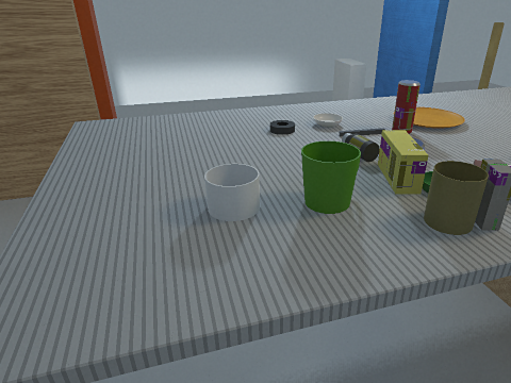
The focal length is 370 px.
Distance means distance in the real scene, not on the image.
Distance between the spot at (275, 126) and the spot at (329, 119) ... 18 cm
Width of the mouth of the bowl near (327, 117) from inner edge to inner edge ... 8 cm
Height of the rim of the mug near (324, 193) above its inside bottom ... 9 cm
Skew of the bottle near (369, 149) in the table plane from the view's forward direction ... 21 deg
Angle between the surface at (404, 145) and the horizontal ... 0 deg
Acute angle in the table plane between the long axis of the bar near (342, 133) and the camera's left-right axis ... 8 deg
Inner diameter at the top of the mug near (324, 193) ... 10 cm
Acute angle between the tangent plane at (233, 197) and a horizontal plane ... 90 deg
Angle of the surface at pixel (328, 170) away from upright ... 5 deg
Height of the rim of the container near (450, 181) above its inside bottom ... 9 cm
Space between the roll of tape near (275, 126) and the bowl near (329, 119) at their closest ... 6 cm
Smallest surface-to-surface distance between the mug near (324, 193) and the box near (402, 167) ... 7 cm
